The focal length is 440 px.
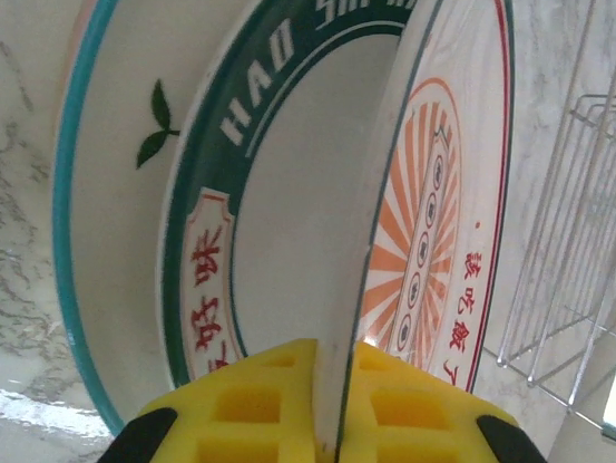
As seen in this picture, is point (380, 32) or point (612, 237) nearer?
point (380, 32)

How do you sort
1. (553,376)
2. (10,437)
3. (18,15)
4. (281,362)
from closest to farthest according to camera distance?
1. (281,362)
2. (18,15)
3. (10,437)
4. (553,376)

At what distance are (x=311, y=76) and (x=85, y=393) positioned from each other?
123mm

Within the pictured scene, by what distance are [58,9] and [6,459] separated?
0.423 ft

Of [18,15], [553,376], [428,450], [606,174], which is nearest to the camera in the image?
[428,450]

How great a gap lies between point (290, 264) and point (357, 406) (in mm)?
81

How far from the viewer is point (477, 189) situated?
0.608ft

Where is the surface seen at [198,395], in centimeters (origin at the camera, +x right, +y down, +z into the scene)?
(-1.7, 2.6, 6.9)

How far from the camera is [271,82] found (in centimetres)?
10.5

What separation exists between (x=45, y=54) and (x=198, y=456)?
0.354 ft

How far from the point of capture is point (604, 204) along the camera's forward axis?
1.722 feet

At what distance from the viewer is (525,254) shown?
0.381 metres

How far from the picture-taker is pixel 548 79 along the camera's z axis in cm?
32.4

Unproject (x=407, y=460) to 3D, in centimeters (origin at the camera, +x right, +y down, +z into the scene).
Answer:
(1.3, 3.1, 5.8)

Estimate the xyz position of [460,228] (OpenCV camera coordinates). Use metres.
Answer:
(0.065, -0.001, 0.182)

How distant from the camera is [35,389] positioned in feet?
0.436

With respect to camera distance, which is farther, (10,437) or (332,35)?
(10,437)

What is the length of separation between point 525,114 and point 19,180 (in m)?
0.314

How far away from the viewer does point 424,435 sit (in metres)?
0.058

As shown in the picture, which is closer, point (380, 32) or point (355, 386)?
point (355, 386)

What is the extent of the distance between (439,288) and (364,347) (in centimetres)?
9.2

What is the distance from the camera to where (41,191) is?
12.1 centimetres

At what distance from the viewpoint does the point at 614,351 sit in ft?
2.373
